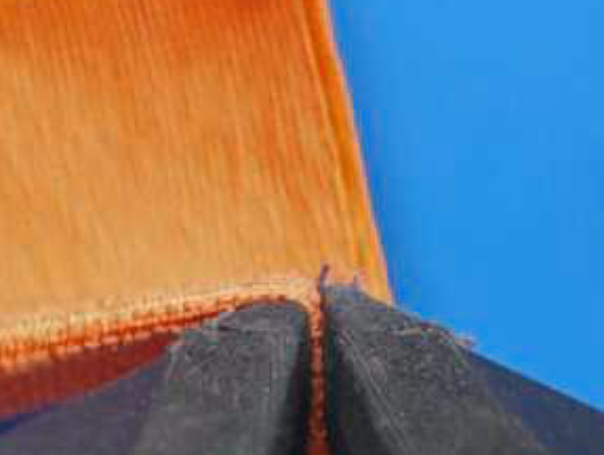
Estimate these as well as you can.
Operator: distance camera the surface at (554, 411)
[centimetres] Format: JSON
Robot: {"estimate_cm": 9.7}
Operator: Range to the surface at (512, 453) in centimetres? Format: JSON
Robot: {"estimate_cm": 8.8}
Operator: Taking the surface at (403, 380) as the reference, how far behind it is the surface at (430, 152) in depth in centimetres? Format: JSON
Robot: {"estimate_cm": 12.6}
